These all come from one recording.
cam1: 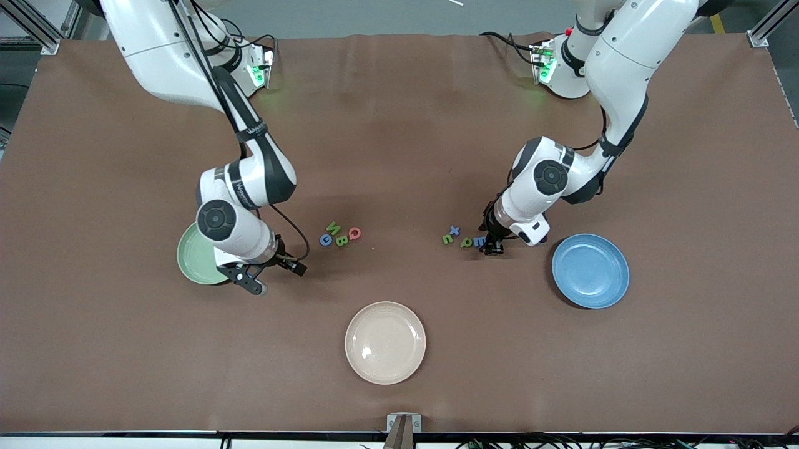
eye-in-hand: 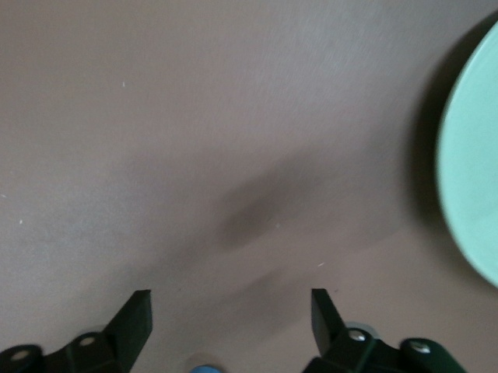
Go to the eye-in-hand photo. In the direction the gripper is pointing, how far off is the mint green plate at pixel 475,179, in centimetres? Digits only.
3.1
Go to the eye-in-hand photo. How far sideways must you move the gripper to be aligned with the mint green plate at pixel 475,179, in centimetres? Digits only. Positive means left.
-15.3
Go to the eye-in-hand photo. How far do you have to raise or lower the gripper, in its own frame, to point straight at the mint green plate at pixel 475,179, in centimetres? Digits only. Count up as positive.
+6.2
